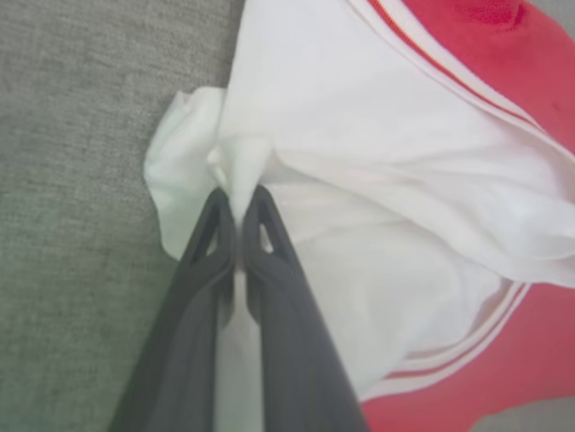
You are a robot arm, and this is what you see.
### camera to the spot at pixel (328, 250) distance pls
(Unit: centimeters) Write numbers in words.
fourteen centimetres

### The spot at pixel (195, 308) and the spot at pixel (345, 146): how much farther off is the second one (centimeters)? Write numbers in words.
seven centimetres

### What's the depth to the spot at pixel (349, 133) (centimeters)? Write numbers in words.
fourteen centimetres

